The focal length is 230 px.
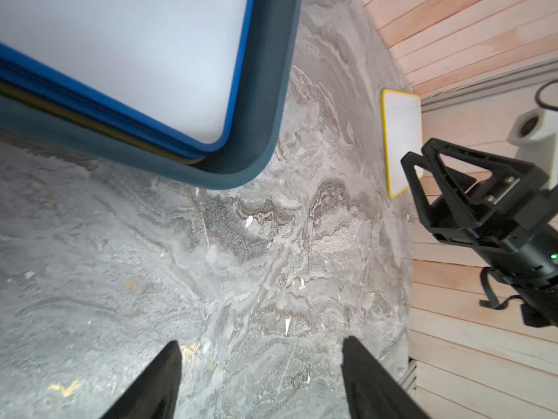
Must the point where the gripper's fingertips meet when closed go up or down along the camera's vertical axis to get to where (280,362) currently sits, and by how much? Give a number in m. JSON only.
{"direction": "down", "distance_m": 0.112}

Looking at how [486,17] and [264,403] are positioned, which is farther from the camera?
[486,17]

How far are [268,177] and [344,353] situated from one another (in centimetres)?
18.4

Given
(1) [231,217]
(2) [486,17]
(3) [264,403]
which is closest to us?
(1) [231,217]

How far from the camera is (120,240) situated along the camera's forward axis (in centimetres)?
14.8

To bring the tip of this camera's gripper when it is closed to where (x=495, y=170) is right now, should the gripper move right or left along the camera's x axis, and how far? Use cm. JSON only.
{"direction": "right", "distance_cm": 19.3}

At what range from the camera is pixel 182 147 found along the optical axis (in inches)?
5.77

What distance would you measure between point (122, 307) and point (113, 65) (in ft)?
0.45

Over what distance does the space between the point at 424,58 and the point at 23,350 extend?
79.1 cm

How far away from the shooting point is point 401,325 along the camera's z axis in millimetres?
602

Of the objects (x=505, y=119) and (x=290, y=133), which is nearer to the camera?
(x=290, y=133)

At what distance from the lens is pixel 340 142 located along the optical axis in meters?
0.37

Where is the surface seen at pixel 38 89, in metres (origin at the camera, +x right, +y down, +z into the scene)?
(-0.109, -0.051, 0.099)

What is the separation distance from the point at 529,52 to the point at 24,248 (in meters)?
0.91

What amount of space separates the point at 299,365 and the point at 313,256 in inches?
5.04

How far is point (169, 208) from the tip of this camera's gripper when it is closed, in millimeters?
122

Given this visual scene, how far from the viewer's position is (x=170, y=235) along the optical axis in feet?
0.57

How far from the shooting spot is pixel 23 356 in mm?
113

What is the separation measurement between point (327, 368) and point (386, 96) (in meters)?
0.48

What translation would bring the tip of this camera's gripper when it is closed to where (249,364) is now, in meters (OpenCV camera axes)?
(-0.023, 0.094, 0.138)

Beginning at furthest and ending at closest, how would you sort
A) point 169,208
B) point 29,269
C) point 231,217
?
point 231,217
point 169,208
point 29,269

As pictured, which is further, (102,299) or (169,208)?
(169,208)

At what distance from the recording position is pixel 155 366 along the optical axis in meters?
0.07

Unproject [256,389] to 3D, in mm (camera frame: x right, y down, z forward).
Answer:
(-24, 174, 238)

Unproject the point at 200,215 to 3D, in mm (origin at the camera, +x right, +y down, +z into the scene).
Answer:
(-66, 5, 191)

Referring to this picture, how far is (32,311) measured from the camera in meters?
0.12

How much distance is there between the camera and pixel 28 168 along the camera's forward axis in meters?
0.12
